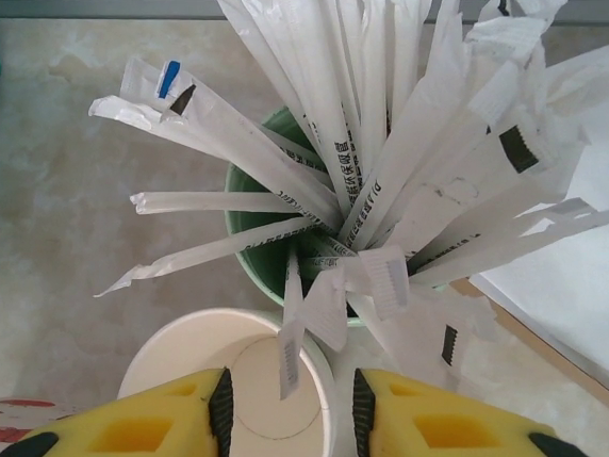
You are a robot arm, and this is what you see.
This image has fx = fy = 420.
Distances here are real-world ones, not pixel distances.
Calculate the distance from the spot at (9,88) to the spot at (286,88). No need to be exact. Answer in a sentence.
The estimated distance from the spot at (286,88) to the spot at (9,88) is 40 centimetres.
How much is the distance from the spot at (269,14) to the spot at (101,393)? No need to be exact. Answer in a sentence.
The distance from the spot at (269,14) to the spot at (101,393) is 32 centimetres.
Quick check: how far is the spot at (135,364) from the spot at (39,13)? No need to be exact. Answer in a sentence.
The estimated distance from the spot at (39,13) to the spot at (135,364) is 44 centimetres.
From the camera's point of view, is the spot at (286,88) or the spot at (101,393) farther away? Answer in a sentence.
Between the spot at (101,393) and the spot at (286,88), the more distant from the lens is the spot at (101,393).
Camera distance of the spot at (9,88)? No need to be exact. Answer in a sentence.
The distance between the lens and the spot at (9,88) is 41 centimetres.
